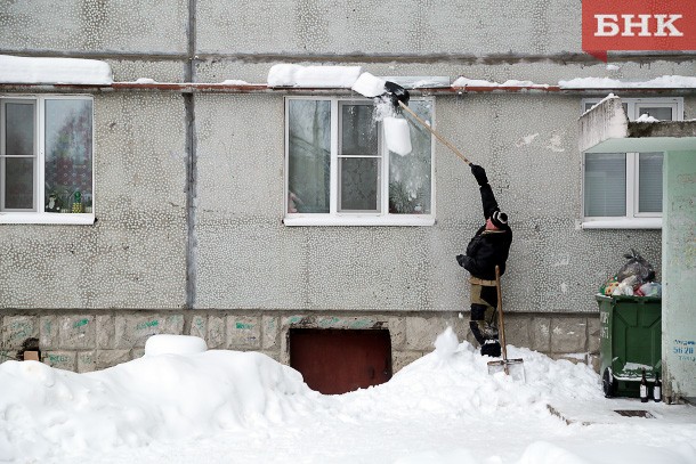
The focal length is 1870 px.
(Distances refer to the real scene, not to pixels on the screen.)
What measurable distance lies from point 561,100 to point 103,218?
5115 millimetres

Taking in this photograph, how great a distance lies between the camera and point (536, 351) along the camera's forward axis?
19.9 metres

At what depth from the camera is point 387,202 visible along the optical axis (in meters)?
20.4

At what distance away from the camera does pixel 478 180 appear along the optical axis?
19.2 metres

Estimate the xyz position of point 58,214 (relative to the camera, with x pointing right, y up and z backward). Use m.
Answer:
(-3.14, 0.19, -20.34)

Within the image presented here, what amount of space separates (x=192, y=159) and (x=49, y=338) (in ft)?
8.08

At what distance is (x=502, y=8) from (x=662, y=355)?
453 centimetres

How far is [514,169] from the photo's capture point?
2019 centimetres

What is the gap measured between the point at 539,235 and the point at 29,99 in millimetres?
5758

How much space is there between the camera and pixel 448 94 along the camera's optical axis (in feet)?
65.8

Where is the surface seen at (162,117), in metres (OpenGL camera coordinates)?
(-2.01, 1.24, -20.28)

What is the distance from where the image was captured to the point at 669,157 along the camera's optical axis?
1769 cm

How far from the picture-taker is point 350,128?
2066 cm

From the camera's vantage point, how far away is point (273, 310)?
20.2m

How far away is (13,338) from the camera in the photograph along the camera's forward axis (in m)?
20.0

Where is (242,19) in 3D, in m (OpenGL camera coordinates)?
(-1.14, 2.30, -20.30)

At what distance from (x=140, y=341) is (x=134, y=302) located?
1.41ft

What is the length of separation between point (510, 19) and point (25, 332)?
20.4ft
